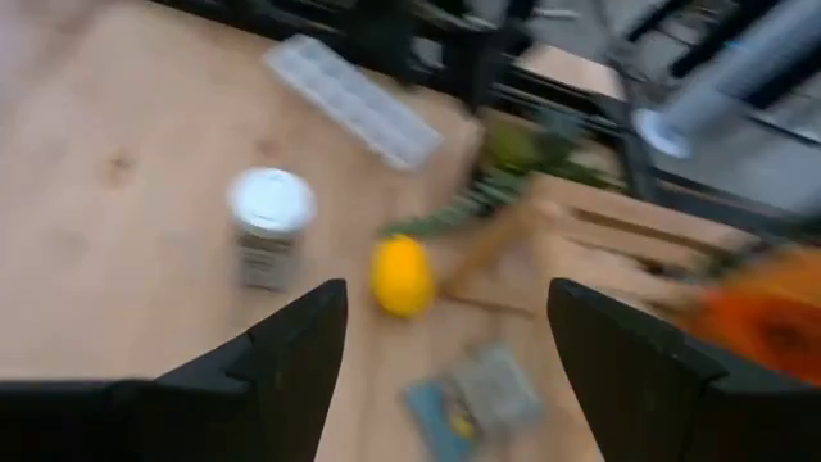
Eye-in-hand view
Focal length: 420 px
Does a 9.3 centimetres opening suffice to grasp the yellow lemon seen at (400,267) across its width? Yes or no?
Answer: yes
which is nearer, the white-capped jar seen at (272,196) or the yellow lemon seen at (400,267)
Answer: the white-capped jar
